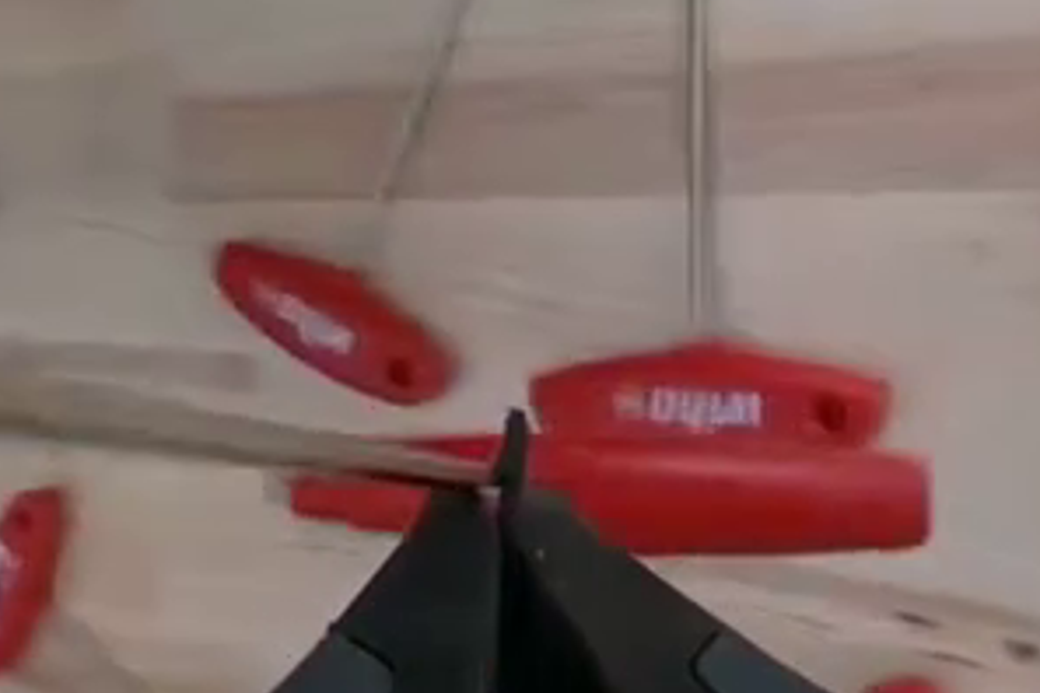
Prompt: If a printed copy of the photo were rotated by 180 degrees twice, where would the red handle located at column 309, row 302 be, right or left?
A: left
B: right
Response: A

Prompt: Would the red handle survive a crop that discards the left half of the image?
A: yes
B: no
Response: B

